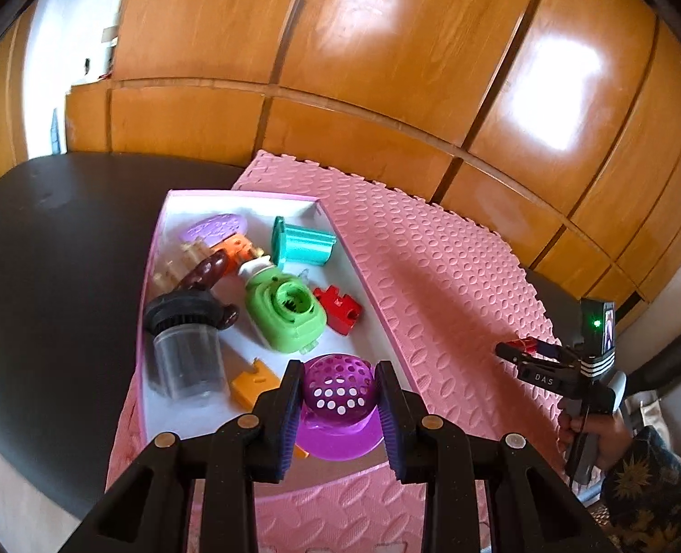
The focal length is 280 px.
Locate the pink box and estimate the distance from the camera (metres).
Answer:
(364, 297), 0.253 metres

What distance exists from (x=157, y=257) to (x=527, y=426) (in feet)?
1.368

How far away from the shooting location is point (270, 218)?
32.2cm

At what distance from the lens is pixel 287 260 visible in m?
0.273

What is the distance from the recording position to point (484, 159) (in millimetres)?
486

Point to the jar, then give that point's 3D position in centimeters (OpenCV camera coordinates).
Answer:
[183, 354], at (-9.2, 4.4, 14.1)

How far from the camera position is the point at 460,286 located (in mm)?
373

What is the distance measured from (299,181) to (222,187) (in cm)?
12.4

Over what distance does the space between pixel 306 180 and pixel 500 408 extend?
1.379ft

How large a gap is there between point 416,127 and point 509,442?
520 millimetres

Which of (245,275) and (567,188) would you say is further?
(567,188)

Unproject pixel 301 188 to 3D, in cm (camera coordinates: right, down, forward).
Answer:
(-5.9, -13.4, 41.2)

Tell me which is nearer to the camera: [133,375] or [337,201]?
[133,375]

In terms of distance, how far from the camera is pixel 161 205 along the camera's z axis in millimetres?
331

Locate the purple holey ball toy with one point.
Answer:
(339, 384)

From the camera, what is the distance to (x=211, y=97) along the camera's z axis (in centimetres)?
40.4

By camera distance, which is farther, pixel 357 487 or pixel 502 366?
pixel 502 366

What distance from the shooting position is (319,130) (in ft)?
1.526

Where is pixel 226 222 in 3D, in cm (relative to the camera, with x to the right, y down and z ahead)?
(-11.0, -5.3, 25.3)

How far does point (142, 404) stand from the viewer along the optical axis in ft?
0.394
